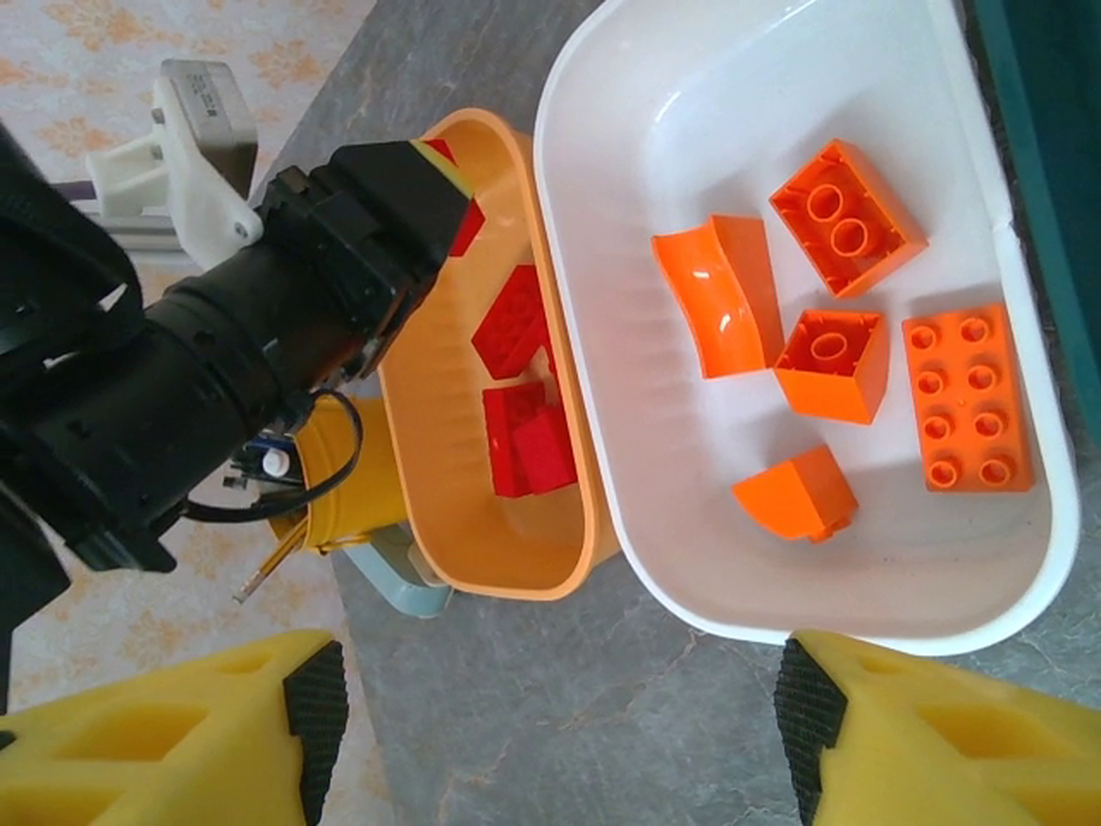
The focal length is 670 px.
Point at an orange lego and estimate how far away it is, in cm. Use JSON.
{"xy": [838, 207], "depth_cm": 24.5}
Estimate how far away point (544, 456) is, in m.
0.36
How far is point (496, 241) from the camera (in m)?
0.41
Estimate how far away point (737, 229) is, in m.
0.27
